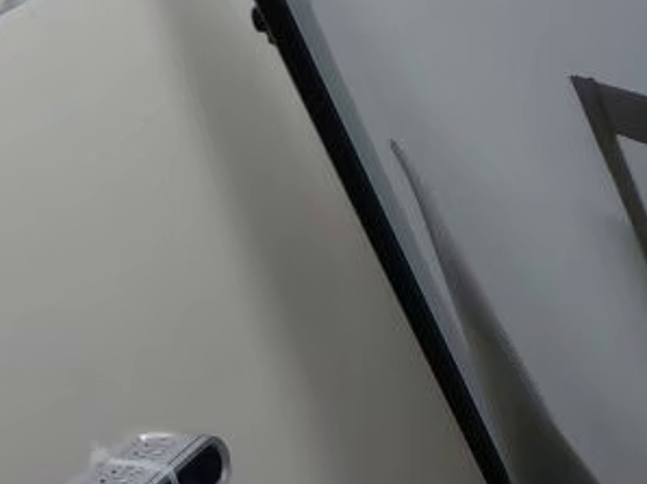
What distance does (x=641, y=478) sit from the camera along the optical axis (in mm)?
565

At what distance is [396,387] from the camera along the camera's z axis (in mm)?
1093

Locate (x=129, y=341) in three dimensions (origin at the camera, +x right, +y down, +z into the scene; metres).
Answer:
(-0.159, 0.082, 1.068)

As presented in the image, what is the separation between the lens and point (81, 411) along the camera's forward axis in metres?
1.069

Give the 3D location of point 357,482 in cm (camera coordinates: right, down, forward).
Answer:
(2.9, 20.2, 109.8)

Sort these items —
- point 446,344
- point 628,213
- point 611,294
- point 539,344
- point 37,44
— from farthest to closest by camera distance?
point 37,44
point 446,344
point 539,344
point 611,294
point 628,213

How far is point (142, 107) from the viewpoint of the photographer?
1.052 meters

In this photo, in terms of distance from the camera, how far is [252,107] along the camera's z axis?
1.059m

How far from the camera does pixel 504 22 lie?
42.9cm

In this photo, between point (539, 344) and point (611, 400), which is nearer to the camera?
point (611, 400)

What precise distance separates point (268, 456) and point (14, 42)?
395mm

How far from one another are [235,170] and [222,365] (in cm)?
16.1

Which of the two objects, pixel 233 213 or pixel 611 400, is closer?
pixel 611 400

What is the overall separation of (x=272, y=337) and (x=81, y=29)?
0.956 ft

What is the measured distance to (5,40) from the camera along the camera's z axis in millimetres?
1041

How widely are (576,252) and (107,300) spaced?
2.110 feet

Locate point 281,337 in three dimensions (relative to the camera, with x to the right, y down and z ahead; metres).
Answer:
(-0.035, 0.079, 1.080)

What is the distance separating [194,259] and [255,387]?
0.388 ft

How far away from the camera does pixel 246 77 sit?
1.055m

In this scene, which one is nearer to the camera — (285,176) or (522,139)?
(522,139)

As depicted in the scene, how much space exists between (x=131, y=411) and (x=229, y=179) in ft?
0.683

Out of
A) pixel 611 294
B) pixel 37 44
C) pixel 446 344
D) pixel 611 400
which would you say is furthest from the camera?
pixel 37 44

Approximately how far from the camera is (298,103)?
1.062m
